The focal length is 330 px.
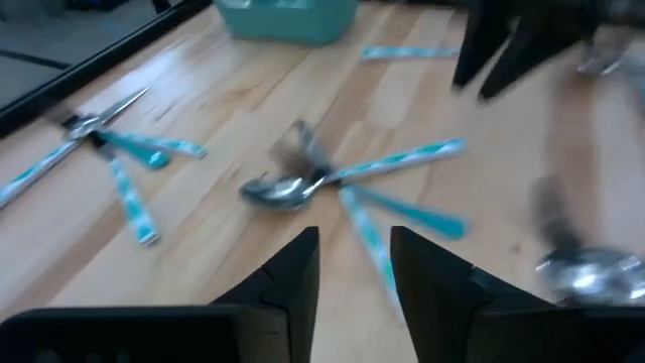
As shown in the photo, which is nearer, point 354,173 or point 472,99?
point 354,173

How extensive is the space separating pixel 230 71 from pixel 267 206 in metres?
0.24

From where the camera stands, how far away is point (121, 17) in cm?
258.0

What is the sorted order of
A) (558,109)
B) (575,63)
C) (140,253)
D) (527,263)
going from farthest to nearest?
1. (575,63)
2. (558,109)
3. (140,253)
4. (527,263)

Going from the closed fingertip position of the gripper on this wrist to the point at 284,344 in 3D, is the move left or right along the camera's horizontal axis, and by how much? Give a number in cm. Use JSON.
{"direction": "left", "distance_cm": 1.7}

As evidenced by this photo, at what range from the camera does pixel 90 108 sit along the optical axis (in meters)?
0.39

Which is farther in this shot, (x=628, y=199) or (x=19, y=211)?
(x=19, y=211)

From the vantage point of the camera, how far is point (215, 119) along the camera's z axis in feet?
1.18

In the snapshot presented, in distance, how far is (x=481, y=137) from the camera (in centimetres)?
31.2

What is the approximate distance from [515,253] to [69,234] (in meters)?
0.35

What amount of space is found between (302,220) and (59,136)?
301 mm

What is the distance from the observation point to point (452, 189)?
27.5 cm

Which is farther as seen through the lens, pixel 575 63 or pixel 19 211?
pixel 575 63

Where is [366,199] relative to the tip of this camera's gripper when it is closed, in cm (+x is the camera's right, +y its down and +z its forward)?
(2.4, -0.7, 16.4)

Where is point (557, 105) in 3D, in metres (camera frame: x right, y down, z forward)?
(0.240, -0.082, 0.335)

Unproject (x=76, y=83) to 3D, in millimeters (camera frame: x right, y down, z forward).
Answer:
(-319, -129, 412)

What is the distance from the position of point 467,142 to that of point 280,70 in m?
0.24

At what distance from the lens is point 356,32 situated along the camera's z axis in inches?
18.20

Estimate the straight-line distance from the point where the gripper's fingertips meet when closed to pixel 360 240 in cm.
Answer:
14.3

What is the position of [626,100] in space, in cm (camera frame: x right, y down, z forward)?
(30.9, -8.6, 33.2)

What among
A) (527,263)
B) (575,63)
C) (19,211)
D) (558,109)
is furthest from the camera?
(575,63)

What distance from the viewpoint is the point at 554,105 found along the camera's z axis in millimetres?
335

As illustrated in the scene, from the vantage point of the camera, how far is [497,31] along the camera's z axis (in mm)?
271

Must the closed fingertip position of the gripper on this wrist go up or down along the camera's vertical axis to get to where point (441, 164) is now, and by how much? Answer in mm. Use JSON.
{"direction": "up", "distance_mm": 37}

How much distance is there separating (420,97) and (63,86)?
1.420ft

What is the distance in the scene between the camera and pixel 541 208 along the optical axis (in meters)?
0.26

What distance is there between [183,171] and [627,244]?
1.195 feet
